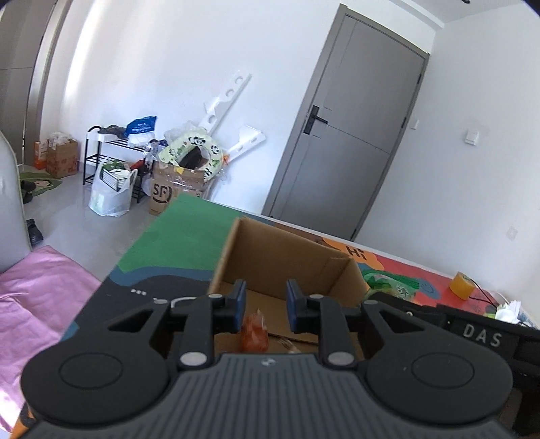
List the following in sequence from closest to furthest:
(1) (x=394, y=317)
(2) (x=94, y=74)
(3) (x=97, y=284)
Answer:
(1) (x=394, y=317), (3) (x=97, y=284), (2) (x=94, y=74)

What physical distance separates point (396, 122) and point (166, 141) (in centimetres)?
179.4

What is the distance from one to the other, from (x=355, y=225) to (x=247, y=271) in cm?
201.1

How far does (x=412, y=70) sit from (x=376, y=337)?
2298 mm

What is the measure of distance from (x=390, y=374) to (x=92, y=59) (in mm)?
2611

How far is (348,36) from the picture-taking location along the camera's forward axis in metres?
1.45

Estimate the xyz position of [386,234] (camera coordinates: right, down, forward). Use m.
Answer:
(0.881, 0.067, 1.714)

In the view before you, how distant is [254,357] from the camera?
60 millimetres

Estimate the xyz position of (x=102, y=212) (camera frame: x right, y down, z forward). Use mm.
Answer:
(-1170, -92, 1503)

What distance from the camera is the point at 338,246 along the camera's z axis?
0.58m

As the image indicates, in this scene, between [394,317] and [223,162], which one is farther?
[223,162]

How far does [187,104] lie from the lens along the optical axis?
1700mm

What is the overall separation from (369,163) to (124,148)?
6.533ft

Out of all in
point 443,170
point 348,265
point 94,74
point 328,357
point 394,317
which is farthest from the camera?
point 94,74

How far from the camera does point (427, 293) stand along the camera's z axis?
51.0 cm

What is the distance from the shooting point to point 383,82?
5.266ft

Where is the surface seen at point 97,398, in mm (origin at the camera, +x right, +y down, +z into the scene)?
(-39, 40, 37)

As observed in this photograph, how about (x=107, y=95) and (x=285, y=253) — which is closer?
(x=285, y=253)

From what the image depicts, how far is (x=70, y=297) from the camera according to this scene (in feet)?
1.49

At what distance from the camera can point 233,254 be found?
0.31 meters

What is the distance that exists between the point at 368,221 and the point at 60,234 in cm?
233.5

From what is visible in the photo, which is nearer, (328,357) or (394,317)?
(328,357)

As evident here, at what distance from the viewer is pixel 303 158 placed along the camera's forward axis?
1.90 metres
